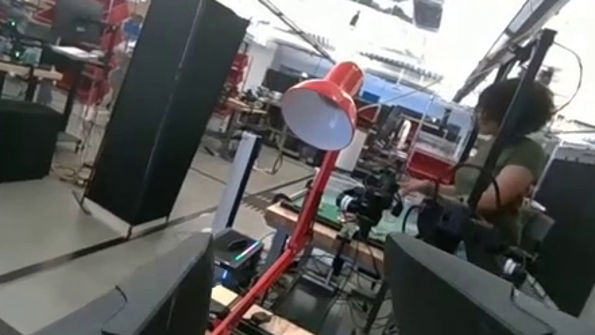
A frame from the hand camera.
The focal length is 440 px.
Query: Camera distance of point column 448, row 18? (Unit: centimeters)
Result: approximately 514cm
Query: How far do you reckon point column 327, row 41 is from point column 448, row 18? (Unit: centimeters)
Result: approximately 141cm
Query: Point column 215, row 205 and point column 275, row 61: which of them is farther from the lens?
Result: point column 275, row 61
